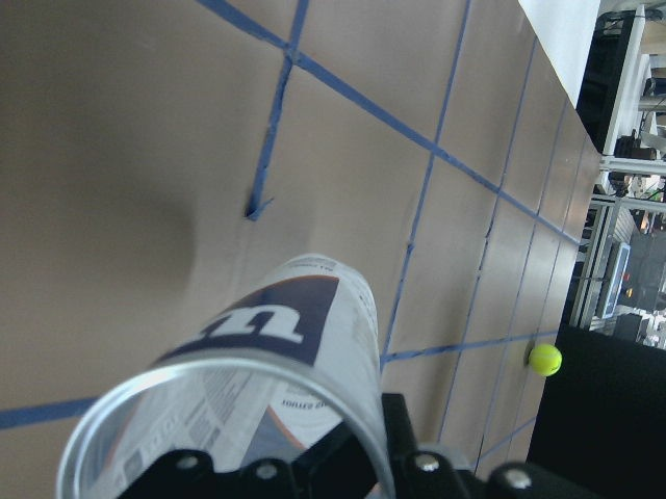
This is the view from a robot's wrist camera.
Operator: At what distance from the camera does the spot at pixel (191, 43) appear in cm? Roughly is fine. Write numbers in words.
Robot: Twenty-eight centimetres
Operator: Please tell me whether the spot at pixel (264, 126) or the spot at pixel (519, 390) is farther from the camera.
Robot: The spot at pixel (519, 390)
Operator: Which one is deeper in the image, the spot at pixel (16, 233) or the spot at pixel (418, 53)?
Robot: The spot at pixel (418, 53)
